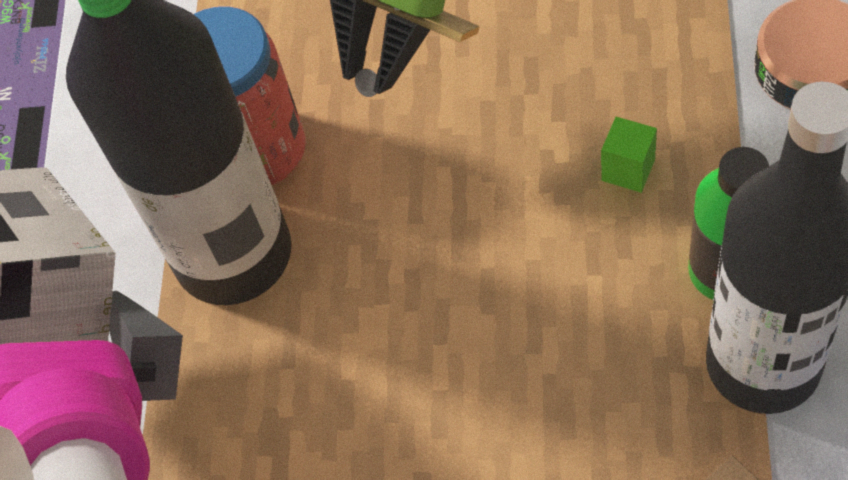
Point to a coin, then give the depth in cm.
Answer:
[365, 82], 96.8 cm

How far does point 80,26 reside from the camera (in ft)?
2.601

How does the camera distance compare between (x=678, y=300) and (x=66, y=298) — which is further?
(x=678, y=300)

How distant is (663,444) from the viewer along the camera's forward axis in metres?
0.928

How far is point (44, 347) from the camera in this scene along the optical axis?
0.752 metres

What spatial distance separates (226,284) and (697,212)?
0.323 m

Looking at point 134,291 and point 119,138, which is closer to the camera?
point 119,138

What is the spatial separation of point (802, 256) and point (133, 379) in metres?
0.358

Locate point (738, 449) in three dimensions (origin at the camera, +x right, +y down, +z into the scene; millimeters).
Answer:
(202, 135, 921)

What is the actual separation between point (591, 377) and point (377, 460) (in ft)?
0.501

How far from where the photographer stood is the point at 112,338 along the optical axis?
841 mm

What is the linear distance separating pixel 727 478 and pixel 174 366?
1.138 ft

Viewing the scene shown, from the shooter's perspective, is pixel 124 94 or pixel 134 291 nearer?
pixel 124 94

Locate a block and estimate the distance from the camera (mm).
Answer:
(628, 154), 986 mm

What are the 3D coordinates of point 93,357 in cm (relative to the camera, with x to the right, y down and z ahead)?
(-17.3, 6.2, 75.1)

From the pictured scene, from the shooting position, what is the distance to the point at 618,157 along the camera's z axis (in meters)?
0.990

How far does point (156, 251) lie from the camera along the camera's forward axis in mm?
1044

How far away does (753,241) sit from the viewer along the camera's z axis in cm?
76.7

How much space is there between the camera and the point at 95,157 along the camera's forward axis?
109.0cm
